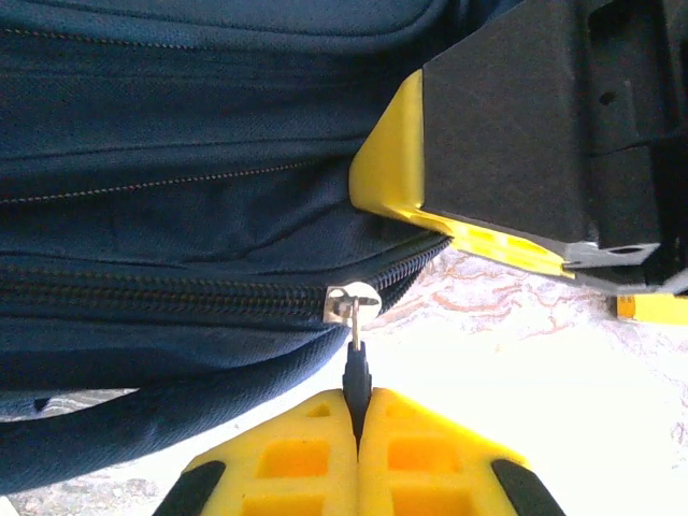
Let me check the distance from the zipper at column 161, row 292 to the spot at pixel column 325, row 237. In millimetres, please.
The distance is about 59 millimeters.

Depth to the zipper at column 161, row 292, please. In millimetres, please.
About 93 millimeters.

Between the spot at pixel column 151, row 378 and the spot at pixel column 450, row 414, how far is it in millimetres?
Approximately 146 millimeters.

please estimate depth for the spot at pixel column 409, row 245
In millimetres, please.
Roughly 126 millimeters from the viewpoint.

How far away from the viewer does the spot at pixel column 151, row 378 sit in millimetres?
I'd estimate 124 millimeters.

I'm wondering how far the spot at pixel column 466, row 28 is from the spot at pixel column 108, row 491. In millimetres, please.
approx 210 millimeters

